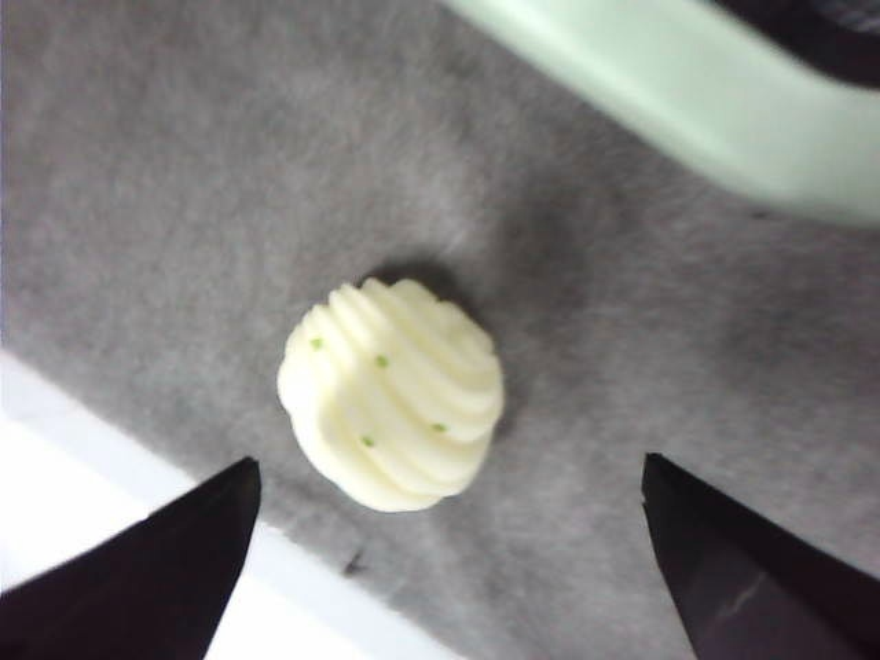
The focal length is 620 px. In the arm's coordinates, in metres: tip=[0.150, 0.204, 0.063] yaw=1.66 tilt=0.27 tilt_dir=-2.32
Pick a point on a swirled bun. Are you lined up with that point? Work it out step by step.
Swirled bun: pixel (393, 396)
Where the gripper would land: (468, 449)
Gap right in the image ≈ -0.016 m
Gap up in the image ≈ 0.012 m
Image right, in the arm's axes = (cos(yaw), sin(yaw)) = (cos(1.66), sin(1.66)) = (-0.089, 0.996)
Image up, in the arm's axes = (-sin(yaw), cos(yaw)) = (-0.996, -0.089)
Move = gap right * image right + gap up * image up = -0.016 * (-0.089, 0.996) + 0.012 * (-0.996, -0.089) = (-0.011, -0.017) m
Target = tip + move = (0.150, 0.204) + (-0.011, -0.017) = (0.139, 0.187) m
Length of the move = sqrt((-0.011)^2 + (-0.017)^2) = 0.02025 m
Lined up (within 0.02 m)? 0.02025 >= 0.02, so no
